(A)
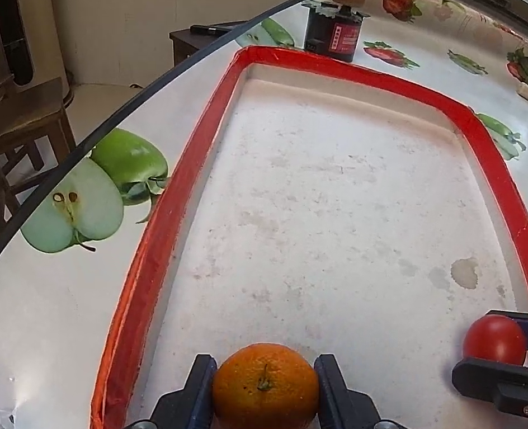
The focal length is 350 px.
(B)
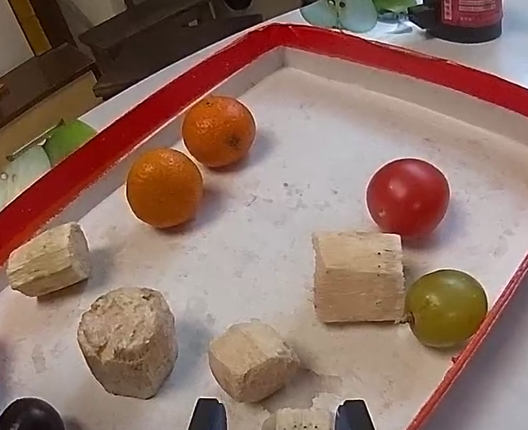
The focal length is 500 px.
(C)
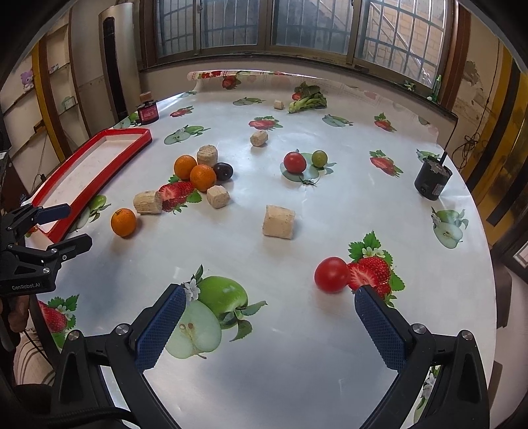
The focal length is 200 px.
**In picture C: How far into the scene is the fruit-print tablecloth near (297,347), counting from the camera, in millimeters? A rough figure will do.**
148

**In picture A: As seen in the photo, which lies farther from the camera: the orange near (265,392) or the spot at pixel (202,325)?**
spot at pixel (202,325)

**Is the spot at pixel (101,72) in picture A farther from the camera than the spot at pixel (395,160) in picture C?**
yes

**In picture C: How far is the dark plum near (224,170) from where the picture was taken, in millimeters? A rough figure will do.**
257

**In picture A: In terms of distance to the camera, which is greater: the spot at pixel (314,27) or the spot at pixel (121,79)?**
spot at pixel (121,79)

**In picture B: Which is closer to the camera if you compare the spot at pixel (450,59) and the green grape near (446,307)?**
green grape near (446,307)

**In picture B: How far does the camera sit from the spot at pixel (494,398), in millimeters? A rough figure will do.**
143

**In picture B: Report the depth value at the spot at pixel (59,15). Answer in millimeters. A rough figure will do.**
1759

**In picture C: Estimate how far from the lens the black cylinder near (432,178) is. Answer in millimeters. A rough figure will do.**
257

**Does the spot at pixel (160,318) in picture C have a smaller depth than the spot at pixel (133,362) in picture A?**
yes

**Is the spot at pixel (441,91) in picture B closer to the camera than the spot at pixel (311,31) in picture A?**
yes

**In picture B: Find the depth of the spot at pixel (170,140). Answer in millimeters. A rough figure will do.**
280

